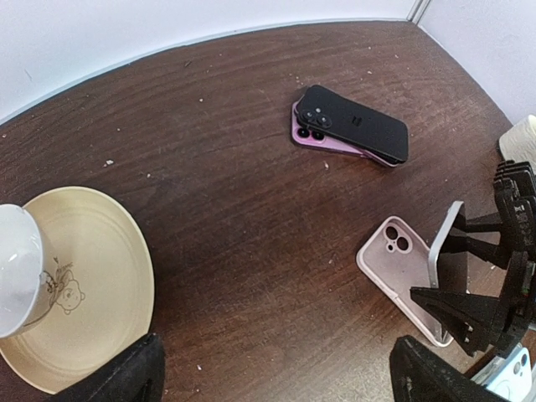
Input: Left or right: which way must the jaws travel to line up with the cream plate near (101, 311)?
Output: left
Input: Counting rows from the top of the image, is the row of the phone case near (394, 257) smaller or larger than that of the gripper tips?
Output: smaller
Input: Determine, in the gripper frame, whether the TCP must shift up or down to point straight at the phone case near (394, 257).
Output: down
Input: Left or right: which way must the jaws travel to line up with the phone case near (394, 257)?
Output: right
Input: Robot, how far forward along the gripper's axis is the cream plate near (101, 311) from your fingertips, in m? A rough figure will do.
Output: about 0.09 meters
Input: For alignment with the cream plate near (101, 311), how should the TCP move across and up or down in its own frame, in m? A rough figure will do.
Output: left: 0.16 meters, down: 0.09 meters
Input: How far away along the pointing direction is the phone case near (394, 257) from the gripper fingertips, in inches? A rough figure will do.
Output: about 7 inches
